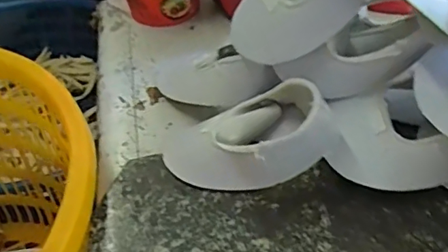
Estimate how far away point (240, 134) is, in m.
0.42
